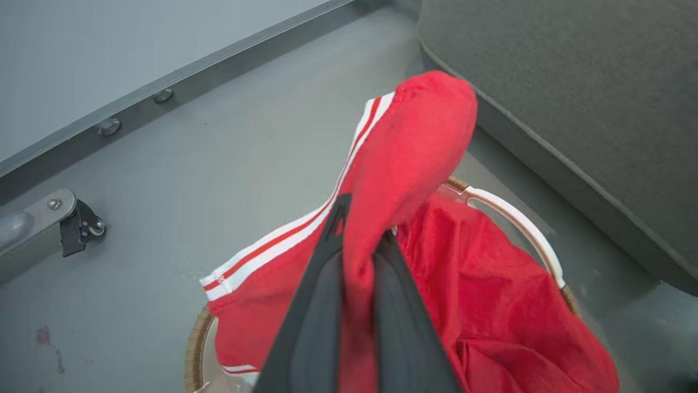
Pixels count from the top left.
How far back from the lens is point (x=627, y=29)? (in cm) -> 20.9 centimeters
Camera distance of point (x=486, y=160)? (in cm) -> 45.6 centimeters
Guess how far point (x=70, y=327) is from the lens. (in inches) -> 12.9 inches
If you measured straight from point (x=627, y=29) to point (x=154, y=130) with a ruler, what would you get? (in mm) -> 648 millimeters
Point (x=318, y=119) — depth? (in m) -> 0.487 meters
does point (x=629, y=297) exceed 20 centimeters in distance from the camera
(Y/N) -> Y
